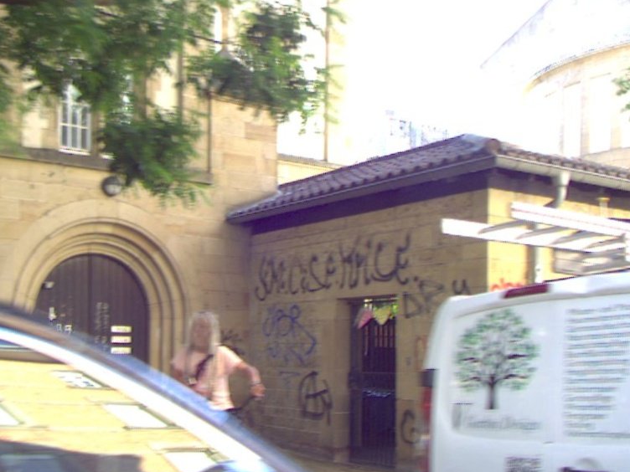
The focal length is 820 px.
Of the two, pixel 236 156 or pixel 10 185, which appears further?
pixel 236 156

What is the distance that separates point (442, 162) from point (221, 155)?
4050mm

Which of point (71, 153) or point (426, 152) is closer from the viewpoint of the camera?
point (426, 152)

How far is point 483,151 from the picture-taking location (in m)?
8.88

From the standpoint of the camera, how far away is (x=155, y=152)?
6.61 meters

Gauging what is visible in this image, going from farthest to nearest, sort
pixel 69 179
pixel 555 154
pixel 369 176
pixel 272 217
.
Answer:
pixel 272 217 → pixel 69 179 → pixel 369 176 → pixel 555 154

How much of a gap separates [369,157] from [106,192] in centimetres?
357

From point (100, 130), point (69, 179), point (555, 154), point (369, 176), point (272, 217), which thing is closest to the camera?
point (100, 130)

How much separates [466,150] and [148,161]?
3457mm

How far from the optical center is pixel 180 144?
21.2 ft

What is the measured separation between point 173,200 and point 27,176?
223 cm

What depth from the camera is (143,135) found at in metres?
6.44

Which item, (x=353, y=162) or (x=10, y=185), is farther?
(x=353, y=162)

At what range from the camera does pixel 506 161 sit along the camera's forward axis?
9578 mm

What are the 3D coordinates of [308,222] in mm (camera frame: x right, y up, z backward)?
(-135, 177, -11503)

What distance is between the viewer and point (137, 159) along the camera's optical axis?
6959 millimetres

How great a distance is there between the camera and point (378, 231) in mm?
10445

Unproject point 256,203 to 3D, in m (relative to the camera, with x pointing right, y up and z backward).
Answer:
(-0.92, 0.46, -12.61)

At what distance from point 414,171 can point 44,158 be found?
474 centimetres

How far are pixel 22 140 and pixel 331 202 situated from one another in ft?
13.4

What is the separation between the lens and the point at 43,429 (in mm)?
2750

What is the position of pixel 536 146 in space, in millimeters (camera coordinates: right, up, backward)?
(2285, 879, -9480)

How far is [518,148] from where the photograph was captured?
9.16 meters
